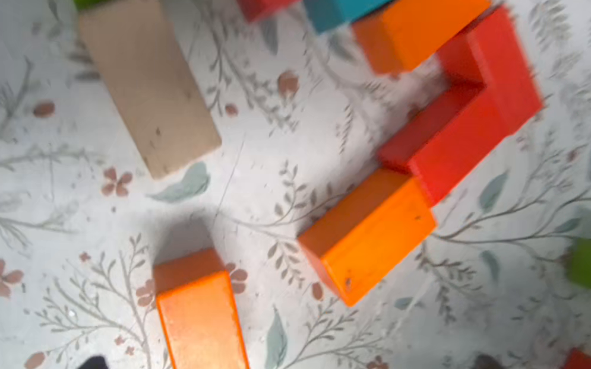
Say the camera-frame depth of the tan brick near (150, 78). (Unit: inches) I'd estimate 6 in.
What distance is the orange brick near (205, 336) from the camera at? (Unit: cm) Looks like 17 cm.
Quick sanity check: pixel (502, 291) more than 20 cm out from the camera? yes
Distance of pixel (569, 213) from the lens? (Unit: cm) I'd say 29 cm.
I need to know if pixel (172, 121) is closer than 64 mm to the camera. no
